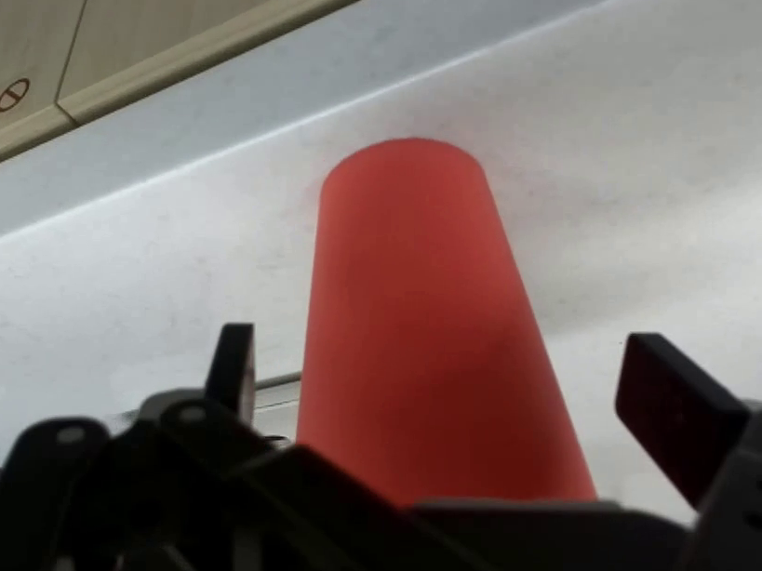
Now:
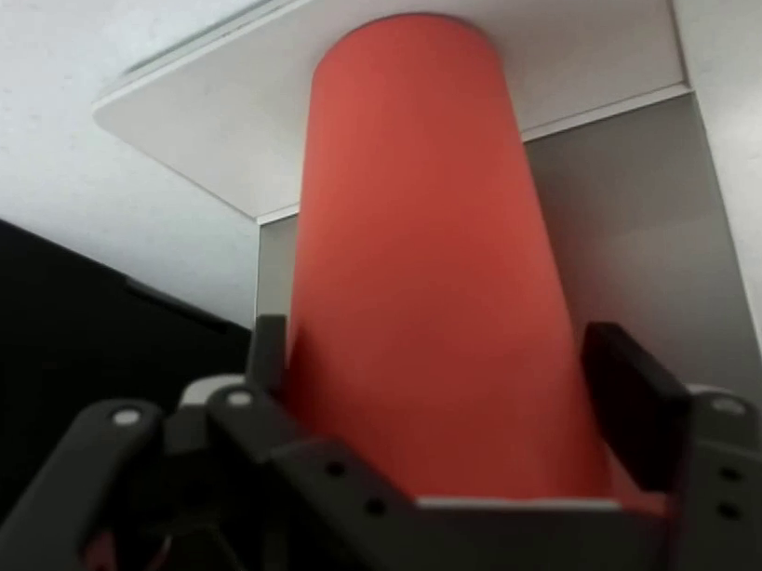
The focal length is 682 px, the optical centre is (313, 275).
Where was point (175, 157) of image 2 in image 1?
hidden
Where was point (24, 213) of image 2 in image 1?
hidden
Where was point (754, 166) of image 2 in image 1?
hidden
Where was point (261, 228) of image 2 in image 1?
hidden
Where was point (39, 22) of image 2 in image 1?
[75, 394]
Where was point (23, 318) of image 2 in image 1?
hidden
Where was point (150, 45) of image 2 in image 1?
hidden
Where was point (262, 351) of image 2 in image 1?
on the gripper
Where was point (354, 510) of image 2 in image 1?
on the gripper
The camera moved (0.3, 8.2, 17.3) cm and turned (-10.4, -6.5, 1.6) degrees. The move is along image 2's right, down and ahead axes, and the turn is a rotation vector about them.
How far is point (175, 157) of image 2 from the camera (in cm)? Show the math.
In image 1: hidden, so can't triangulate
Depth ≈ 25.5 cm
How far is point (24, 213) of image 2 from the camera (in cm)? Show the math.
In image 1: hidden, so can't triangulate
Depth ≈ 34.7 cm
